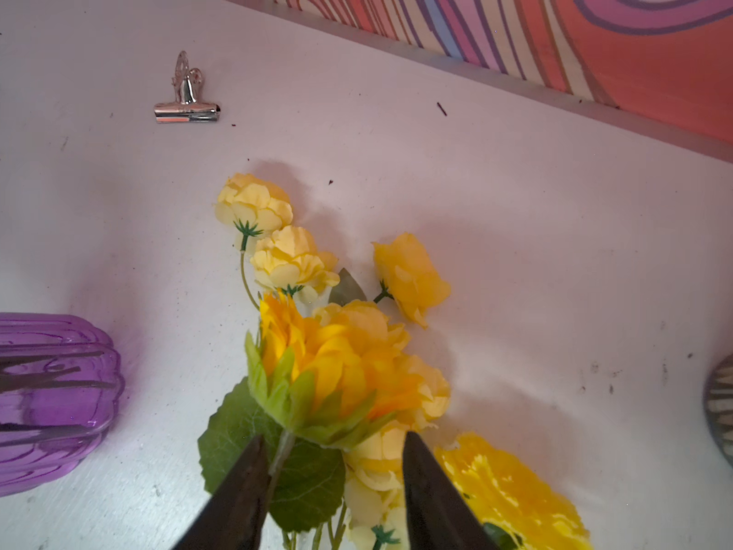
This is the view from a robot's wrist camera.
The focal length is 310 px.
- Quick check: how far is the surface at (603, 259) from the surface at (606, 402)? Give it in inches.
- roughly 3.6 inches
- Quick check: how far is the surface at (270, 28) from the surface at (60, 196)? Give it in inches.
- roughly 9.9 inches
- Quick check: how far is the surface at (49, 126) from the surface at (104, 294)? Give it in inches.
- roughly 7.4 inches
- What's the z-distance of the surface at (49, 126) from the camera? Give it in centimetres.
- Approximately 27.7 centimetres.
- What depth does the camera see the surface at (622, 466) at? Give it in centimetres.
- I'd estimate 20.4 centimetres.
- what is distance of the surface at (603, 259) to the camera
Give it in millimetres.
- Maybe 238 millimetres.
